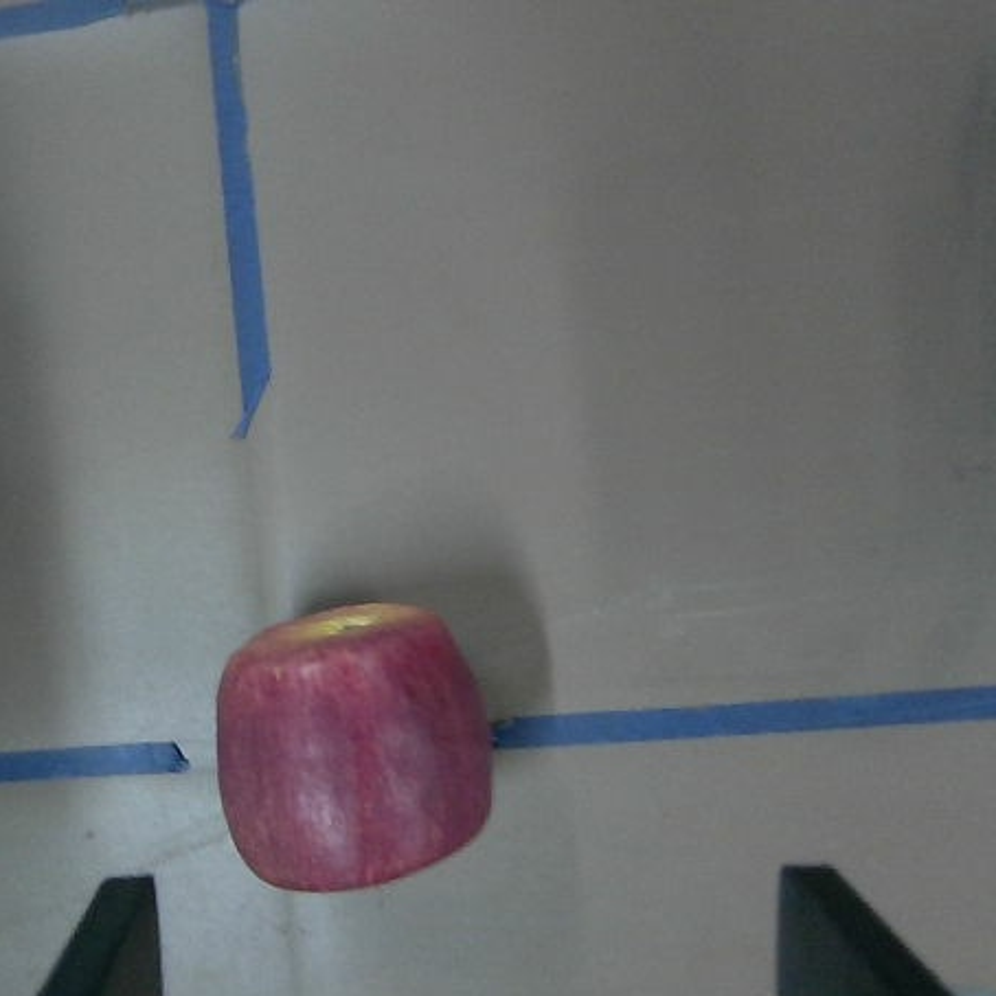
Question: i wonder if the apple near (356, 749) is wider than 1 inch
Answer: yes

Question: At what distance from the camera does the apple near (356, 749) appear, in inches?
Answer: 10.2 inches

